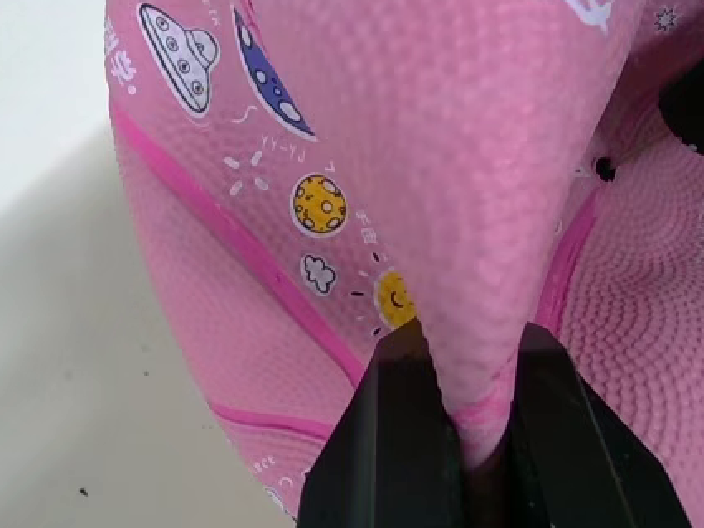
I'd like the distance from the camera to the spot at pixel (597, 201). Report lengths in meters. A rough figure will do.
0.14 meters
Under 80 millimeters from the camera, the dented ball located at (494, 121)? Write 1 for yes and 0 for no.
1
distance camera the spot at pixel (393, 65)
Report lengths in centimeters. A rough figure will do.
6 centimeters
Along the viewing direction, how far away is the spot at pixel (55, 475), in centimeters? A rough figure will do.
20 centimeters
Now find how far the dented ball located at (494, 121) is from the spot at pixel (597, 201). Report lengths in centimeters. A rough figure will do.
9 centimeters
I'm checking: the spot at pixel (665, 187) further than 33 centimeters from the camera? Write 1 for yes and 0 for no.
0
